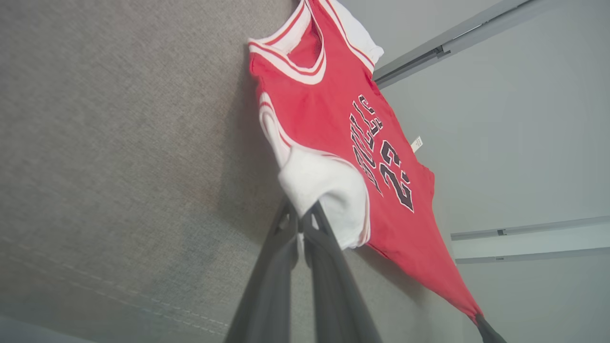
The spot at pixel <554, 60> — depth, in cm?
58.2
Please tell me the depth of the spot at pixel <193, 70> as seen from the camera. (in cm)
15.3
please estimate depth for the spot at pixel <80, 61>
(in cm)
11.1
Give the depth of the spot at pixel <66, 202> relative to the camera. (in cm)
9.9
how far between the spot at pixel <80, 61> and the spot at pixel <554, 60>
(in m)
0.935
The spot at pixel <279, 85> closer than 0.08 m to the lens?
Nope
